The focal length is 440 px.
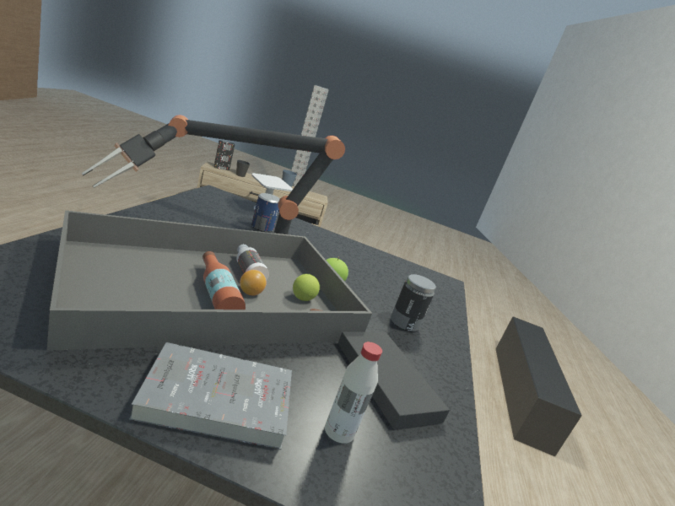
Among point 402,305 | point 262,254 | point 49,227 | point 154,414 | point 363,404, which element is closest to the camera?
point 154,414

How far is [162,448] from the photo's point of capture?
0.591 metres

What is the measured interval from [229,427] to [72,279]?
0.484 meters

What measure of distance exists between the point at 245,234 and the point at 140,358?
51.5 cm

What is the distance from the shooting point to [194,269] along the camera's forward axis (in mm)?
1054

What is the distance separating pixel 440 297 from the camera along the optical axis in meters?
1.373

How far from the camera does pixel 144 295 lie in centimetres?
89.4

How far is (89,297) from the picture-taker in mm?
834

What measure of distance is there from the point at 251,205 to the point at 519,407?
152.6 centimetres

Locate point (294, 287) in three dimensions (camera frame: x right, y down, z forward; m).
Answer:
(-0.105, 0.083, 1.055)

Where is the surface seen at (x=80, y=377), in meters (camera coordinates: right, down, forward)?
(-0.387, 0.188, 0.657)

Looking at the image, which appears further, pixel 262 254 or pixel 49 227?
pixel 49 227

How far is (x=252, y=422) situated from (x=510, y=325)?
2.293 m

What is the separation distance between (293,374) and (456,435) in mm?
320

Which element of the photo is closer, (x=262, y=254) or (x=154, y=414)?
(x=154, y=414)

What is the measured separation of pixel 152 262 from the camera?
1.023 m

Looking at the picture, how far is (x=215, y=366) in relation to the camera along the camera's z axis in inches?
28.60

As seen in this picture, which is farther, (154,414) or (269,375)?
(269,375)

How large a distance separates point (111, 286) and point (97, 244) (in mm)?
192

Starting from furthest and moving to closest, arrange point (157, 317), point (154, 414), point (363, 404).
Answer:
1. point (157, 317)
2. point (363, 404)
3. point (154, 414)

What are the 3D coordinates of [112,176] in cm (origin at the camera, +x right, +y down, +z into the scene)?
(-59.1, -20.1, 114.7)

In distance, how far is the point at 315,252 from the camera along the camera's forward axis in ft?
3.955

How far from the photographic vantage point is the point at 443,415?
0.805 metres
